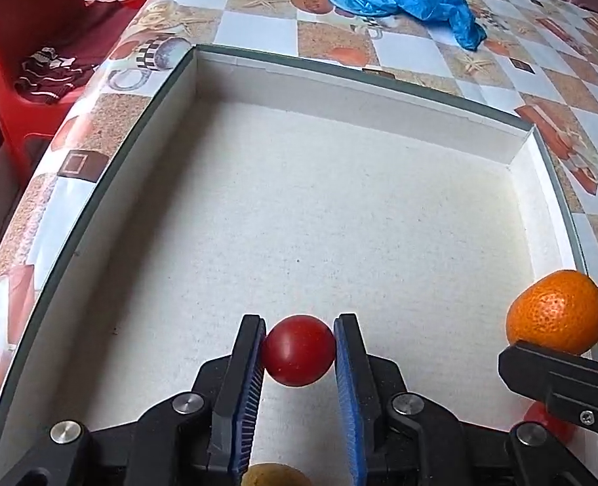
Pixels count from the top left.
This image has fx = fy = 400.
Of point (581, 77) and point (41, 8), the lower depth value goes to point (581, 77).
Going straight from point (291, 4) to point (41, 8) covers 0.655 m.
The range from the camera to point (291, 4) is 0.323 m.
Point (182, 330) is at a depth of 0.147 m.
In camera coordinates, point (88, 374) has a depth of 0.131 m.
